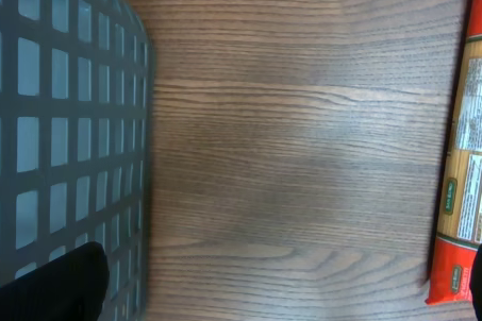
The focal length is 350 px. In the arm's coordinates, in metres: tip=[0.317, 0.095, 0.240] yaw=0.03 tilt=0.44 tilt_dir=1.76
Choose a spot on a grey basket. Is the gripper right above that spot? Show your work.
Grey basket: pixel (49, 57)
Where the gripper would land: (301, 169)
Gap right in the picture: about -0.139 m
Gap up in the picture: about 0.077 m
Picture right, in the arm's axes = (cos(yaw), sin(yaw)) = (cos(0.03), sin(0.03)) = (1.000, 0.030)
Picture up, in the arm's axes = (-sin(yaw), cos(yaw)) = (-0.030, 1.000)
Move = gap right * picture right + gap up * picture up = -0.139 * (1.000, 0.030) + 0.077 * (-0.030, 1.000) = (-0.141, 0.073) m
Target = tip + move = (0.317, 0.095) + (-0.141, 0.073) = (0.176, 0.168) m
Length of the move = sqrt((-0.141)^2 + 0.073^2) = 0.159 m
Lined up (within 0.02 m)? 0.159 >= 0.02, so no
